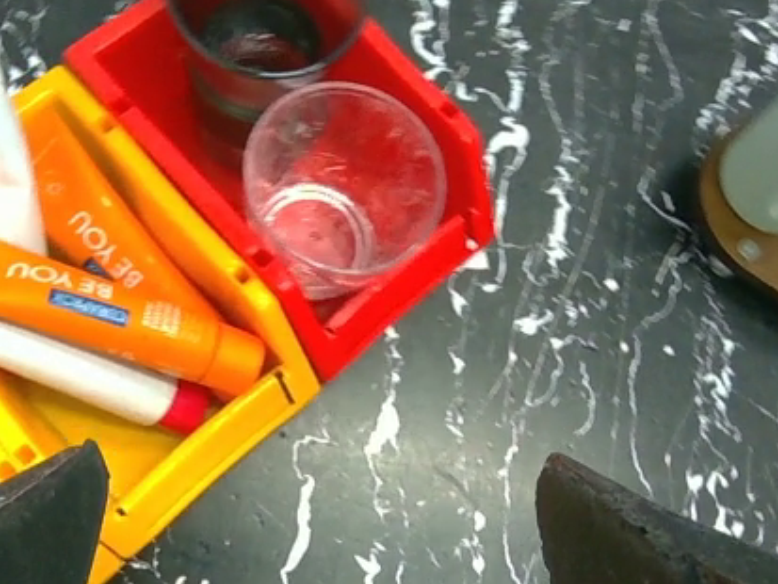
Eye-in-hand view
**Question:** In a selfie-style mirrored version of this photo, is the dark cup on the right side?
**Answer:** yes

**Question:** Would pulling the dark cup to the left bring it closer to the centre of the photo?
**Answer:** no

